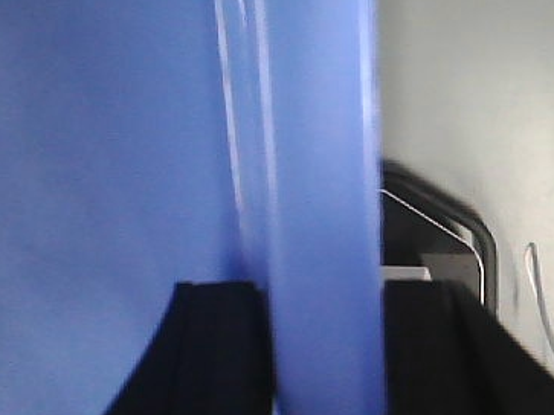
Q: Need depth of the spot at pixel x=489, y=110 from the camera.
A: Around 969 millimeters.
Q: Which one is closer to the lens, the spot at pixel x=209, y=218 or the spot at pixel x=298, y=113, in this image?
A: Closer: the spot at pixel x=298, y=113
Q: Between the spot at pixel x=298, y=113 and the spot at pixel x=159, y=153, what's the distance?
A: Around 82 millimeters.
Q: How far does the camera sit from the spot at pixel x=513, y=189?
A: About 994 millimeters from the camera.
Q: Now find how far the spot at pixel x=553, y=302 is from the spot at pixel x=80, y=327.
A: 872 millimeters or so.
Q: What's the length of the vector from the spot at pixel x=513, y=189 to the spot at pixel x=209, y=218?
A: approx 884 millimeters
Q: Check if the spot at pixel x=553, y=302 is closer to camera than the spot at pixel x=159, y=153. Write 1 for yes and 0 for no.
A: 0
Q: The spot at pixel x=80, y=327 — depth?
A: Maybe 186 millimeters.
